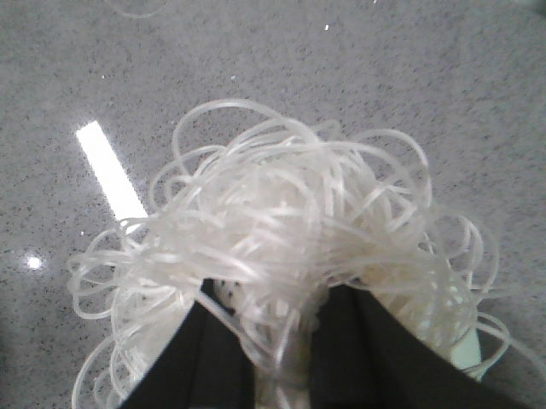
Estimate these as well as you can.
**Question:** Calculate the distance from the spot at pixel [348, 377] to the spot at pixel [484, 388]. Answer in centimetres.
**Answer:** 2.2 cm

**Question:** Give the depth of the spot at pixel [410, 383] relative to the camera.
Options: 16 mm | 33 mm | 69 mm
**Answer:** 69 mm

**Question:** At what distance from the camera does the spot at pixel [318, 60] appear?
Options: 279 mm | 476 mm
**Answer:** 476 mm

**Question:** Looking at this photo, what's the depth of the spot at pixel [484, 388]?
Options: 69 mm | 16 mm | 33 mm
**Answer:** 69 mm

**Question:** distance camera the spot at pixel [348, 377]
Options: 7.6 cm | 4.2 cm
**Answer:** 7.6 cm

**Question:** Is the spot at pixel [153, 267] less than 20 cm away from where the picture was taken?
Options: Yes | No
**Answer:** Yes

